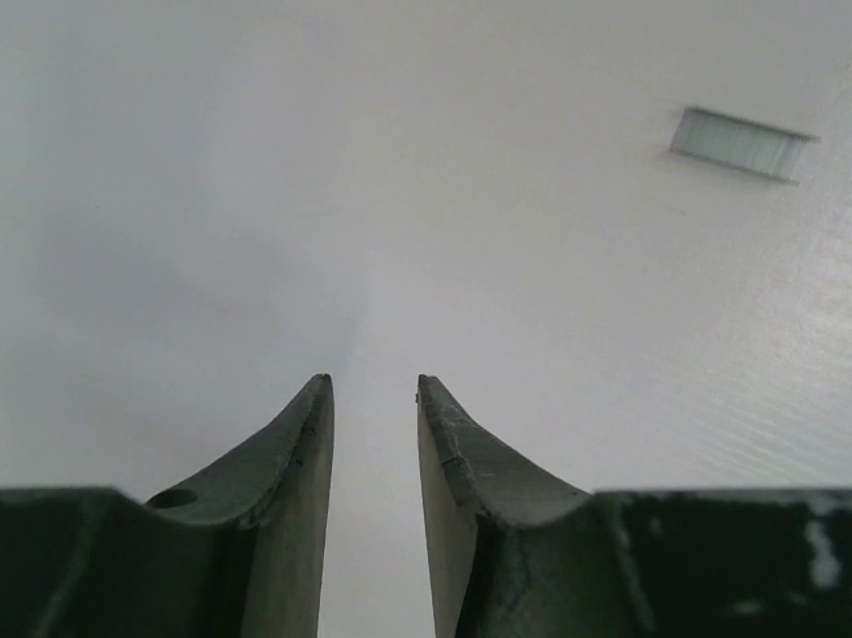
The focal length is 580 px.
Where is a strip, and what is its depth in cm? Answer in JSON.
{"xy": [742, 143], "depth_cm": 16.4}
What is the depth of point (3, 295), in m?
0.256
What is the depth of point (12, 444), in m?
0.279
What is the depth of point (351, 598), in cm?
24.9
